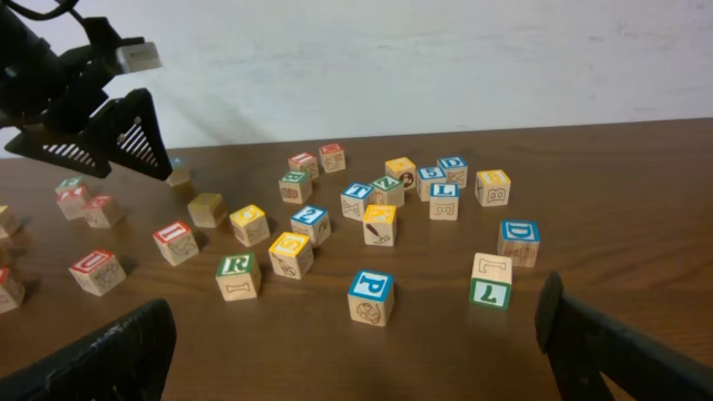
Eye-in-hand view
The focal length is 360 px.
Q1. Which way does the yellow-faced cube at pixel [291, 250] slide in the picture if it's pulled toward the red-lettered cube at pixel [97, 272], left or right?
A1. left

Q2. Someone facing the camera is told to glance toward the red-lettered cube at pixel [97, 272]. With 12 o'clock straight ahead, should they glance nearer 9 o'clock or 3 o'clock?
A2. 3 o'clock

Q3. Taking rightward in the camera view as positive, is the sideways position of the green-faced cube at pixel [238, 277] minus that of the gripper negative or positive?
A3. negative

